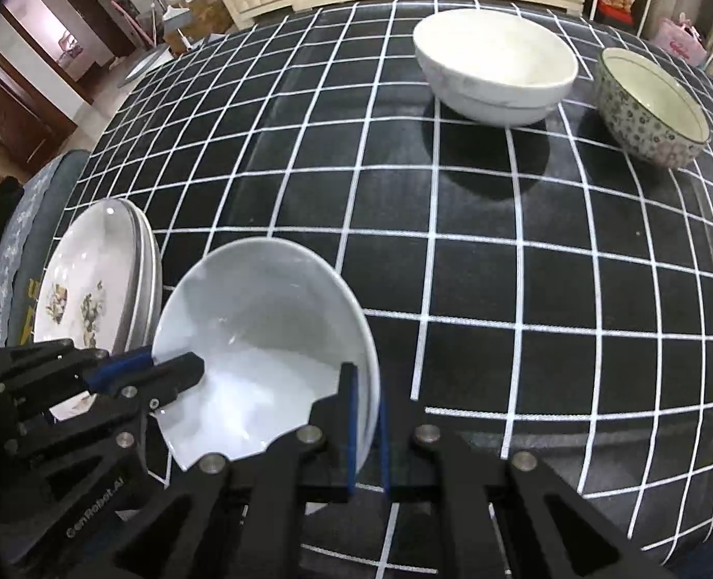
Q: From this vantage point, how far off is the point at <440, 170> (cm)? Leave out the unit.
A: 18.0
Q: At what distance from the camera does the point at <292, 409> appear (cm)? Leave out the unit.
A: 14.1
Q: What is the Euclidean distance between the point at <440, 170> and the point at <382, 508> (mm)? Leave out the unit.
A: 195
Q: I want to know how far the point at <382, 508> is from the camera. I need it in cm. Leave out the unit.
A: 13.2
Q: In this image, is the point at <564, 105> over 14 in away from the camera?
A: No
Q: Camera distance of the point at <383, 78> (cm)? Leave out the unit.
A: 21.8
